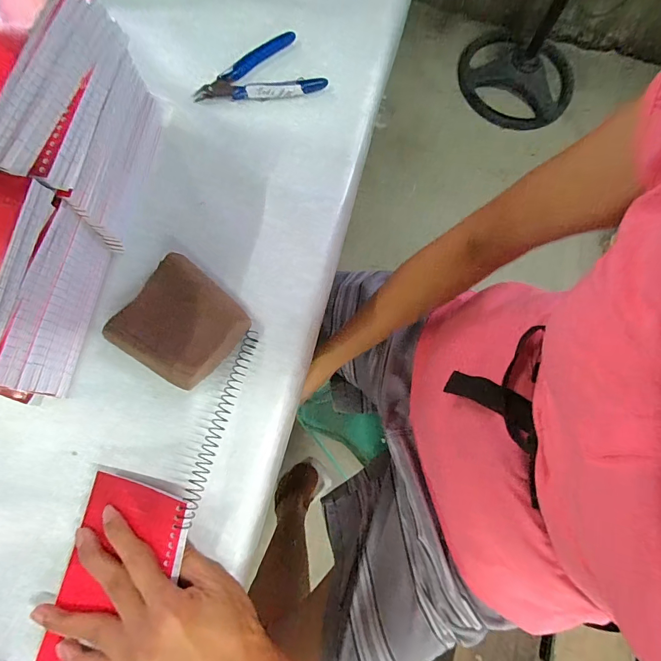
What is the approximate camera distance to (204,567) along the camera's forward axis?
0.897 feet

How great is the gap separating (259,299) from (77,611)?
26.0cm

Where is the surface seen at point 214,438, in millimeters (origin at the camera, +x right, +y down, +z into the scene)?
(-93, 87, 309)

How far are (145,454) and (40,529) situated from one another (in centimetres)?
8.9

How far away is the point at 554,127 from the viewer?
1.446 metres

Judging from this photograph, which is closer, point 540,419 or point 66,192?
point 66,192

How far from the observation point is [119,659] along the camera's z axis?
24.8 cm

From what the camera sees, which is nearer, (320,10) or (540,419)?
(540,419)

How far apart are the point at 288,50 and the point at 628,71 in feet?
6.377

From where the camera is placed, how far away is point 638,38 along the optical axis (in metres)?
1.513

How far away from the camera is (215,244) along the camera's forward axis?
1.144 ft

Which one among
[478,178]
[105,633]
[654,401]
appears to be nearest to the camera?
[654,401]

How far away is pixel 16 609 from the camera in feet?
0.909

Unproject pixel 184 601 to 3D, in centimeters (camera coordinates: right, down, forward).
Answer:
(-9.4, 17.4, 24.8)

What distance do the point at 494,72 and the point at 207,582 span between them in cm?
177.9

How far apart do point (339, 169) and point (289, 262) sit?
4.15 inches

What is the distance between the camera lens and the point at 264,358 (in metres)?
0.324

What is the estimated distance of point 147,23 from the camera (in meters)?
0.401

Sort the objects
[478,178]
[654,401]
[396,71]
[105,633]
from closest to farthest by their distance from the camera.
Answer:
[654,401]
[105,633]
[396,71]
[478,178]

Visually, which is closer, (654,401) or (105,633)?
(654,401)

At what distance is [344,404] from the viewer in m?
0.535

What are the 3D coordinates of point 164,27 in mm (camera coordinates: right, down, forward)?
(-173, -316, 403)

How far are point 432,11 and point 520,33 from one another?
0.432 m
